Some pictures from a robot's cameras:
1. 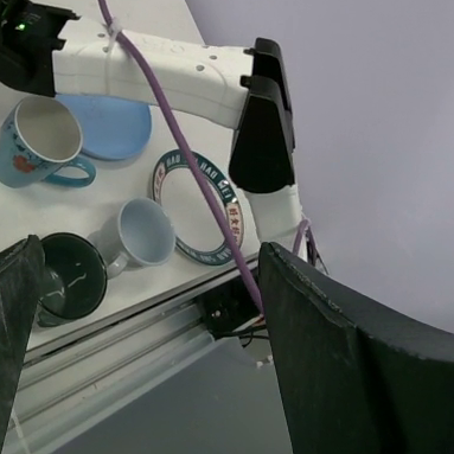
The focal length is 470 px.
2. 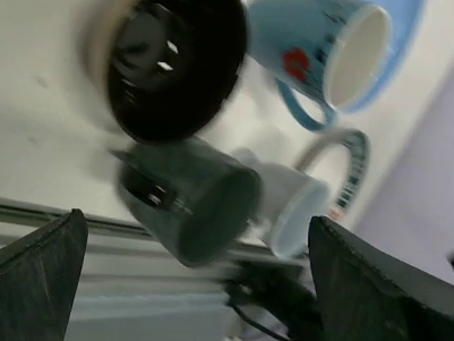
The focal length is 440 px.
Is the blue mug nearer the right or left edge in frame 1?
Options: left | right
left

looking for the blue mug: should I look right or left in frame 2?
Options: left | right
right

